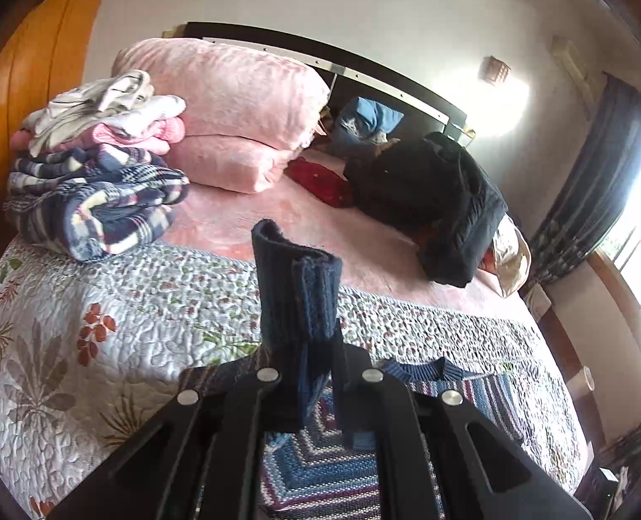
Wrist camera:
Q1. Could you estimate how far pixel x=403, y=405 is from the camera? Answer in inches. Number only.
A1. 2.4

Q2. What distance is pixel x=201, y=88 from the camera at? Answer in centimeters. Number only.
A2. 42.3

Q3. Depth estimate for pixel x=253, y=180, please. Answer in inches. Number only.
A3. 23.7

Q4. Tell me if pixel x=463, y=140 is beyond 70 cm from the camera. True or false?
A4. True

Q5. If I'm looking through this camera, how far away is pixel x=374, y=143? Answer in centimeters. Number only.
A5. 113.1

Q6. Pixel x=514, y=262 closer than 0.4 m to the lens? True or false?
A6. False

